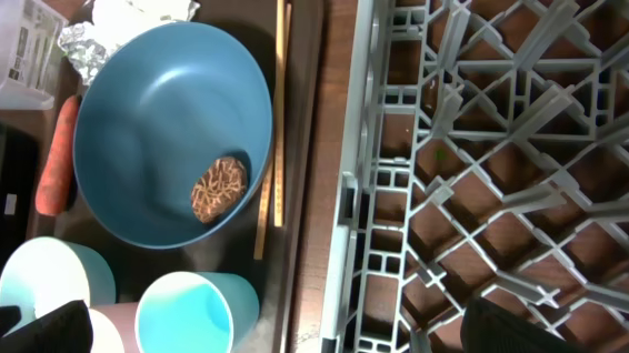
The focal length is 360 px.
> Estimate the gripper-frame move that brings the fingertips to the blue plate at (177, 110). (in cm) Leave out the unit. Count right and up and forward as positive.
[-10, 0, 30]
